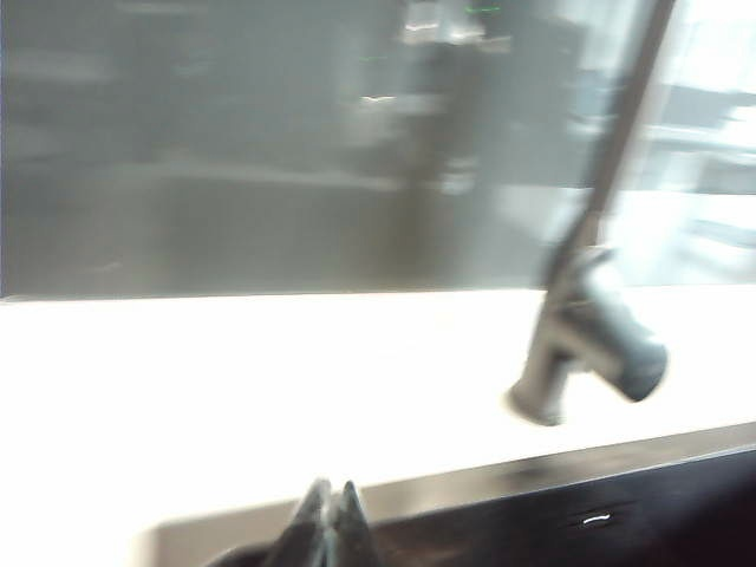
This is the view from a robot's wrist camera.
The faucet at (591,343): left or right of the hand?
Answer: right
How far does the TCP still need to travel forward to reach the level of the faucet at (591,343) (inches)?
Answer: 7.2
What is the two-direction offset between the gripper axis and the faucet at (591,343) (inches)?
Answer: right: 4.7 and down: 3.7
